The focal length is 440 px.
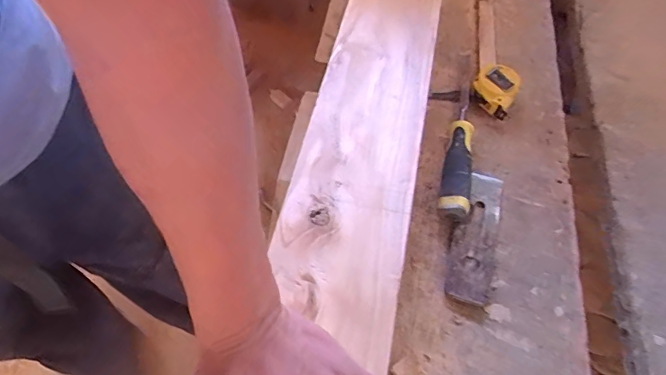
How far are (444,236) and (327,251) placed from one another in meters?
0.160

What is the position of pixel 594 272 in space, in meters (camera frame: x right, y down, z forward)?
(0.645, 0.209, 1.096)

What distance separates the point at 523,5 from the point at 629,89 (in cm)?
22.0

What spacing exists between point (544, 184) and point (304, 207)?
297 millimetres

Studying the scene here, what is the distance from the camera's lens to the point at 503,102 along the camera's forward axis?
21.85 inches

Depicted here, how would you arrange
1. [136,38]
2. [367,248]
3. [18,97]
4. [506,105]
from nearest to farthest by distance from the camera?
[136,38] < [367,248] < [18,97] < [506,105]

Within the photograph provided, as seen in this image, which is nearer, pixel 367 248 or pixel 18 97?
pixel 367 248

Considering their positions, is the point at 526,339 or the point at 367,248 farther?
the point at 526,339

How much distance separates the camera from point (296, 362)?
0.288 m

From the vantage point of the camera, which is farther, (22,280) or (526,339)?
(22,280)

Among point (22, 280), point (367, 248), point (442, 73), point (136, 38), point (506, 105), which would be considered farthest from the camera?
point (442, 73)

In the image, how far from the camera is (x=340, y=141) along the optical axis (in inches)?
17.41

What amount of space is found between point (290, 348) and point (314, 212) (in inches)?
5.25

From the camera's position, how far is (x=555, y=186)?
51.8 centimetres

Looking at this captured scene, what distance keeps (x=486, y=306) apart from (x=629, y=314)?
14.8 cm

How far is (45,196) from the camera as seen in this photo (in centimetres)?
49.9

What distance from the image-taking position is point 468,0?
715mm

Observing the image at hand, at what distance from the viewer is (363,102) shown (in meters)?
0.475

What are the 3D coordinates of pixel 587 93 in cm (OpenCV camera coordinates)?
(34.8, -12.9, 60.8)

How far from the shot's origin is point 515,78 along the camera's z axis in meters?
0.587

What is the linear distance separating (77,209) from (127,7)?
41.4 cm

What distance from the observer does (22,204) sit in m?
0.486

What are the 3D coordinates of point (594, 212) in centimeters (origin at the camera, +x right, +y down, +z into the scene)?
(31.2, 3.0, 53.0)
